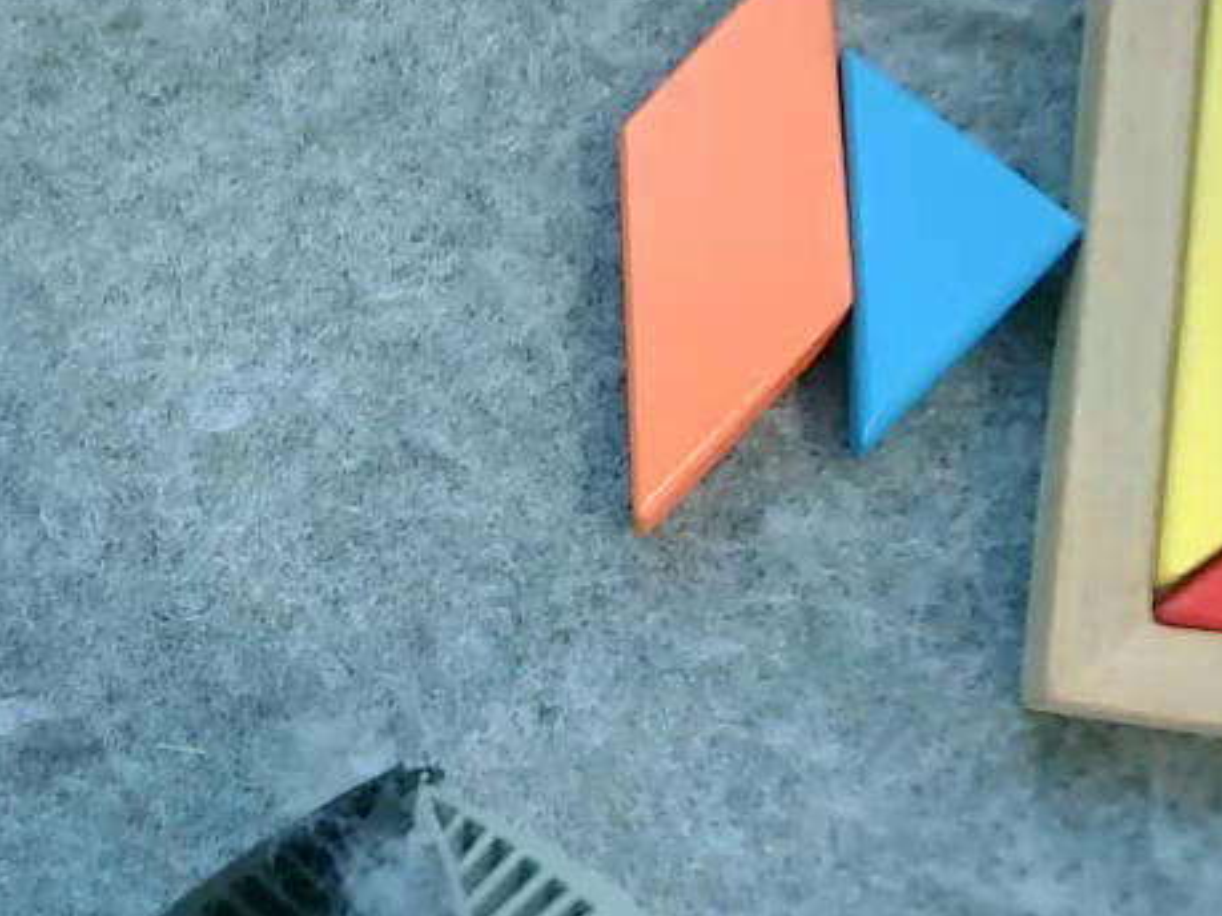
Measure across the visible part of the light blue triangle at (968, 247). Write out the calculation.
True size ≈ 2.2 cm
Edge pixels: (856, 250), (1072, 245)
Size in pixels = √((1072 − 856)² + (250 − 245)²) = 216 px
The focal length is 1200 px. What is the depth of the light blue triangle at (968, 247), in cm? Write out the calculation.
Depth = focal length × true size ÷ size in pixels = 1200 × 2.2 ÷ 216 = 12.2 cm
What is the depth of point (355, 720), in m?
0.14
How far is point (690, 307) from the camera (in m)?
0.14
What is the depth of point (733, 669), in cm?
13.7
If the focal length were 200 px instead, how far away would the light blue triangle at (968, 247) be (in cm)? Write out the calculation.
Depth = focal length × true size ÷ size in pixels = 200 × 2.2 ÷ 216 = 2.0 cm
